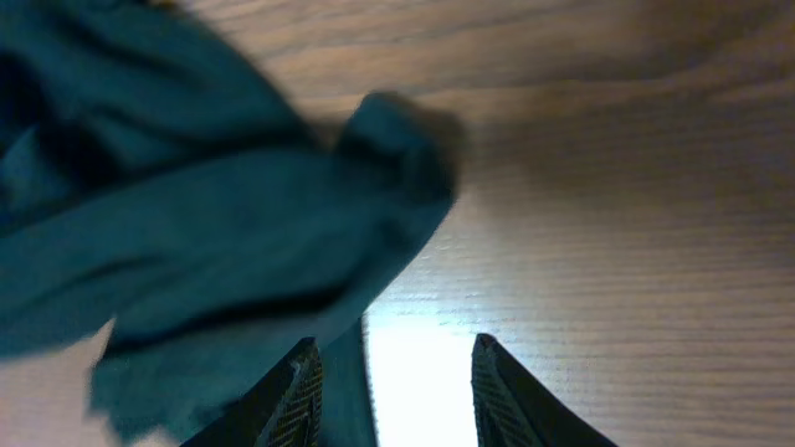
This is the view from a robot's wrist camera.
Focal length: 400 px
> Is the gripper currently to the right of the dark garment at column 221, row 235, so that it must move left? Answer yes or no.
yes
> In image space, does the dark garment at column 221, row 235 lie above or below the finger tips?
above
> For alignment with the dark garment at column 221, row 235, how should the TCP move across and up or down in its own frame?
left 9.4 cm, then down 2.6 cm
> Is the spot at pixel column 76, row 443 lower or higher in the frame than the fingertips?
lower
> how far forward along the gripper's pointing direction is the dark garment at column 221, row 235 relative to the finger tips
roughly 12.3 cm
